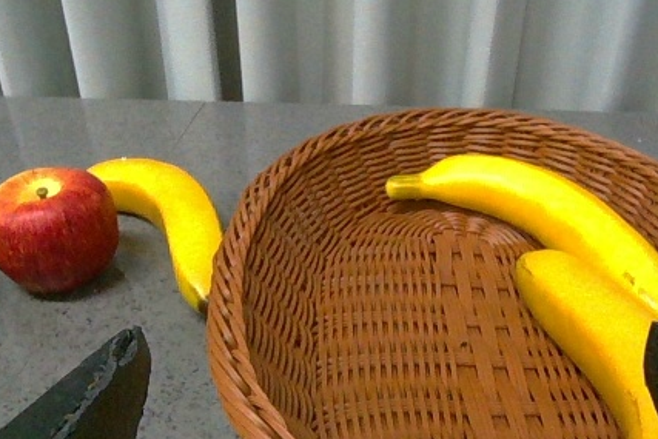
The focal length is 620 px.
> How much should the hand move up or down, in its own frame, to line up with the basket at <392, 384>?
0.144 metres down
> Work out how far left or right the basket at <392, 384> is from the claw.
0.020 metres to the right
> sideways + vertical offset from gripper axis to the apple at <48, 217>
0.159 metres to the left and 0.101 metres down
